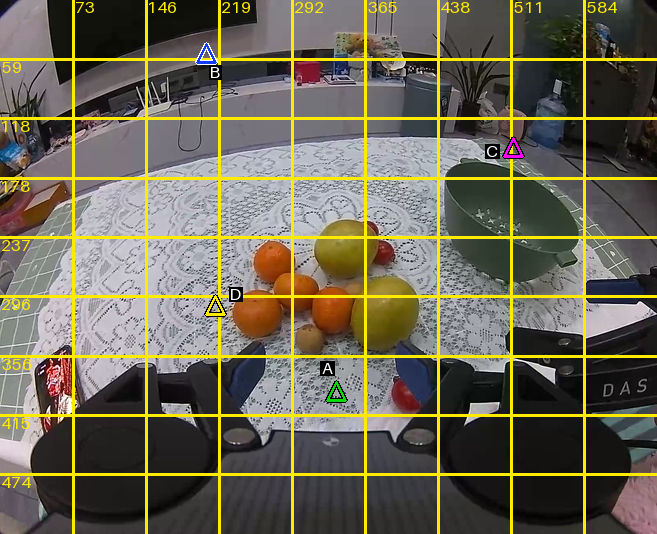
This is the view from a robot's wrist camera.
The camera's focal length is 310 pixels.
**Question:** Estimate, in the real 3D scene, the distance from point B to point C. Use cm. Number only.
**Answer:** 205.8

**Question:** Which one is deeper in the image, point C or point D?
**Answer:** point C

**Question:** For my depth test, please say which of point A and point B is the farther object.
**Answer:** point B

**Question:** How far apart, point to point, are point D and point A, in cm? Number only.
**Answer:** 16.3

